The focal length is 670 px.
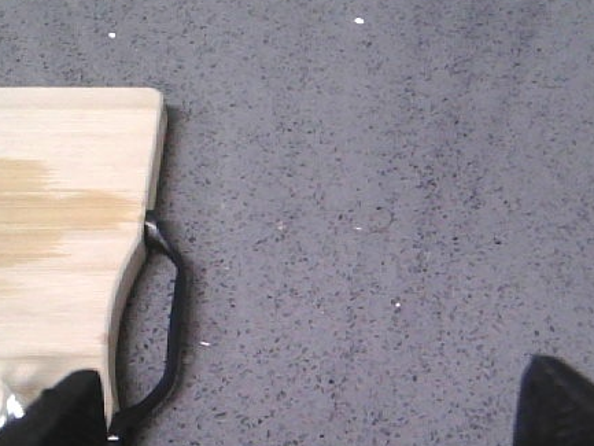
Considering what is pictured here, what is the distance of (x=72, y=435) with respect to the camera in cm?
9.5

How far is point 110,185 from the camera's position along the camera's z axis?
321 millimetres

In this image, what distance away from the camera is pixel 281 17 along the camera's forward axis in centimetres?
42.8

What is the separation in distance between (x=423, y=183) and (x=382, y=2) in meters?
0.155

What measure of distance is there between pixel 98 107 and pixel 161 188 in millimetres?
55

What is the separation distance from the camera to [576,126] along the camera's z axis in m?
0.368

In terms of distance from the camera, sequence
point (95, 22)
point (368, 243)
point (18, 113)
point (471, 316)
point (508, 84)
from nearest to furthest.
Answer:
point (471, 316) < point (368, 243) < point (18, 113) < point (508, 84) < point (95, 22)

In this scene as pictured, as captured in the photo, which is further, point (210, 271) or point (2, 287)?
point (210, 271)

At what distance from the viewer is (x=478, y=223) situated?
12.92 inches

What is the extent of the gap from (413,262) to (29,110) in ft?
0.689

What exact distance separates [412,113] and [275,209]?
10.2cm

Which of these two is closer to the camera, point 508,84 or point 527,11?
point 508,84

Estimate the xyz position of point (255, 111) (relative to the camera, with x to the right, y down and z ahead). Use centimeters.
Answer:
(-2.3, -6.2, 37.7)

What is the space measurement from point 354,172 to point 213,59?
0.394ft

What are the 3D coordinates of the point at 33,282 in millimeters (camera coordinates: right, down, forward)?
(-111, 25, 289)

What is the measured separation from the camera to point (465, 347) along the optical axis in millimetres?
288

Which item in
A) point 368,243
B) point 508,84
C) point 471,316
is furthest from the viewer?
point 508,84

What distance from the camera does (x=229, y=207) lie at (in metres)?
0.335

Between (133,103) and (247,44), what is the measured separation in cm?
9.2

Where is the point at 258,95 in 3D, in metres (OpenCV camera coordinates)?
(-0.022, -0.073, 0.385)

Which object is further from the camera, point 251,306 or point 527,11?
point 527,11

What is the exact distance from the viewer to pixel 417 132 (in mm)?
366

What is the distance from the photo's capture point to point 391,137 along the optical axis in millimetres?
364
